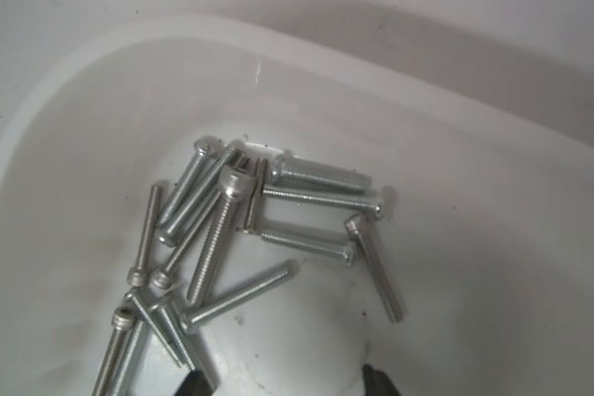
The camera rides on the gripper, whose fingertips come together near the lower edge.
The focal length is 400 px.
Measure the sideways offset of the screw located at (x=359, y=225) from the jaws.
2.8 cm right
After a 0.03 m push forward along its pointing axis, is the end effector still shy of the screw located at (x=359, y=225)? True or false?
true
